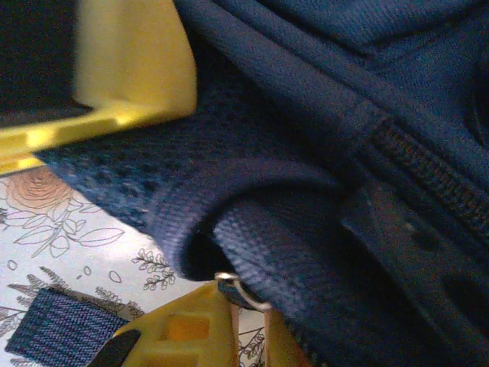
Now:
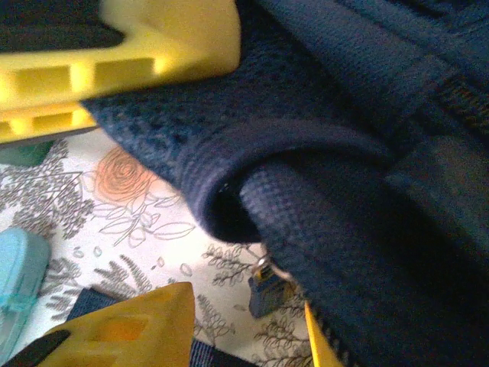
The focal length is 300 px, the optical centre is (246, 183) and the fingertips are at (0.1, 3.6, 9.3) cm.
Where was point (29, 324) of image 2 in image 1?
out of view
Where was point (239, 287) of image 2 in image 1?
[171, 290]
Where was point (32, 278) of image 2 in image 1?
out of view
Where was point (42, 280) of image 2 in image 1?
out of view
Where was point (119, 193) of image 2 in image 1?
[38, 200]
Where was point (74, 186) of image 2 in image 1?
out of view
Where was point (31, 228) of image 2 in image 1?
out of view
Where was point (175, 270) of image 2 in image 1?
[103, 278]
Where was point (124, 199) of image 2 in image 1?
[44, 206]
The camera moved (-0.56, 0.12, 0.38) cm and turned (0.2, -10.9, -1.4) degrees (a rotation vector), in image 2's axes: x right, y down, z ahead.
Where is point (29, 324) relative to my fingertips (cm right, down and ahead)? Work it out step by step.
Match in image 1: out of view, so can't triangulate
Depth ≈ 13.4 cm
Right of the camera ≈ -9.9 cm
Down from the camera ≈ 6.4 cm
From the fingertips = (right, down, depth) - fingertips = (-9.9, 6.4, 13.4) - (0.1, 3.6, 9.3) = (-10.0, 2.8, 4.1) cm
Between the fingers? no
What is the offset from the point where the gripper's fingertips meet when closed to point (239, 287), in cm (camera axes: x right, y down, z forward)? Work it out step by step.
Match in image 1: (171, 290)
Lens distortion: small
Without the rotation = (171, 290) rotated by (-0.2, 10.9, 1.4) degrees = (227, 287)
Disparity in x = 227 - 239 = -12 px
Pixels from centre = 227 - 246 = -19 px
Depth = (focal length × move right - pixels from centre × move ahead) / disparity = (300 × (-0.56) - (-19) × 0.38) / (-12) = (-168 - (-7.22)) / (-12) = -160.78 / (-12) = 13.4 cm
Right of the camera = (x - centre x) × depth / focal length = (239 - 246) × 13.4 / 300 = -0.3 cm
Down from the camera = (y - centre y) × depth / focal length = (287 - 183) × 13.4 / 300 = 4.6 cm
From the fingertips = (right, down, depth) - fingertips = (-0.3, 4.6, 13.4) - (0.1, 3.6, 9.3) = (-0.4, 1.0, 4.1) cm
Between the fingers? no
